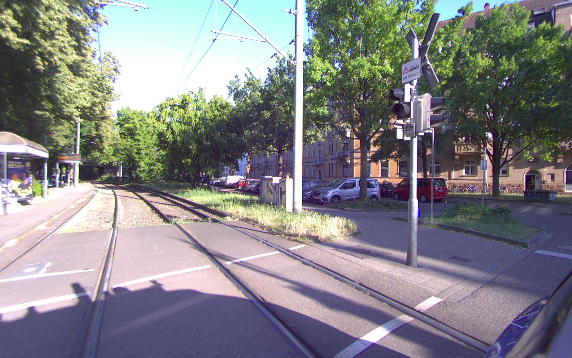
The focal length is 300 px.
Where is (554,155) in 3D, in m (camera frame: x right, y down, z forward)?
(24.16, -1.71, 26.22)

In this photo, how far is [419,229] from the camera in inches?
345

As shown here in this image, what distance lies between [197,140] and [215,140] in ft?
7.10

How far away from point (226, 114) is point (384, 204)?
17576 mm

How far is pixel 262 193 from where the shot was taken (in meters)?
13.8

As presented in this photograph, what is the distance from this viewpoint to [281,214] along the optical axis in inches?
372

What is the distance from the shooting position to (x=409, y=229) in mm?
8700

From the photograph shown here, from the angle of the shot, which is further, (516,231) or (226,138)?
(226,138)

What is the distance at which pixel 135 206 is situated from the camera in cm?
1572

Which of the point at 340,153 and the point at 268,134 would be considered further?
the point at 340,153

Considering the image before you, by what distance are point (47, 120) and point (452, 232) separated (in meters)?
35.9

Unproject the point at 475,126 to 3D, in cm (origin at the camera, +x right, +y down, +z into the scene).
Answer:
(1446, -352, 2218)

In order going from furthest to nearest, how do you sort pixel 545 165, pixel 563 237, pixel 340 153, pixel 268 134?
pixel 340 153
pixel 545 165
pixel 268 134
pixel 563 237

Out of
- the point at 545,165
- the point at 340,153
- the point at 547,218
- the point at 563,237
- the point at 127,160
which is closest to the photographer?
the point at 563,237

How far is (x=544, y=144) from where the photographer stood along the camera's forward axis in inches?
1064

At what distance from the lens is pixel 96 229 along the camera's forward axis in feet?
27.6

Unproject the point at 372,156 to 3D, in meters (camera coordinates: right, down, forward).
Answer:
(10.84, -2.23, 35.53)

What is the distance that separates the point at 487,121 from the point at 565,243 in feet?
65.6

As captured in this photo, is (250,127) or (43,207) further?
(250,127)

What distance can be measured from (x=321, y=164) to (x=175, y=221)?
42.3 metres

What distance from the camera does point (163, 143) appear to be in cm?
2816

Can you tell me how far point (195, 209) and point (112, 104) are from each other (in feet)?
107

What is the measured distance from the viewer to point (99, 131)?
44264 millimetres
